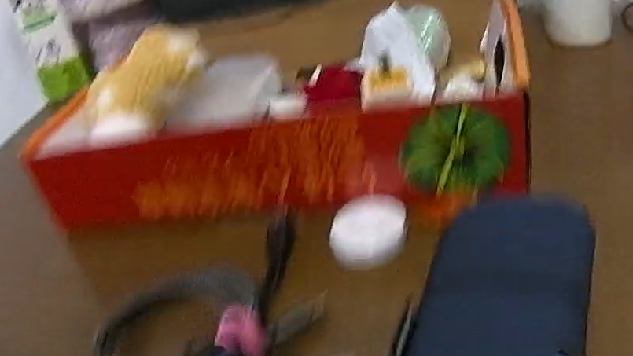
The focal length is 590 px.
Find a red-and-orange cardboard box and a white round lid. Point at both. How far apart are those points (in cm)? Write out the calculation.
Red-and-orange cardboard box: at (267, 170), depth ≈ 31.7 cm
White round lid: at (367, 231), depth ≈ 30.4 cm
Offset across the image ≈ 6.5 cm
Depth offset = 31.7 - 30.4 = 1.3 cm
Straight-line distance = √(offset across the image² + depth offset²) = √(6.5² + 1.3²) = 6.6 cm
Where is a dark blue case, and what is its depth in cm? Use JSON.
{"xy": [503, 312], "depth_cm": 21.6}
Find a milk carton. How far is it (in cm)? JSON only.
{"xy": [39, 21], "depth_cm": 58.0}
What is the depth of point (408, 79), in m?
0.349
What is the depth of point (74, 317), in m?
0.299
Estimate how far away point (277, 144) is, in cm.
30.4
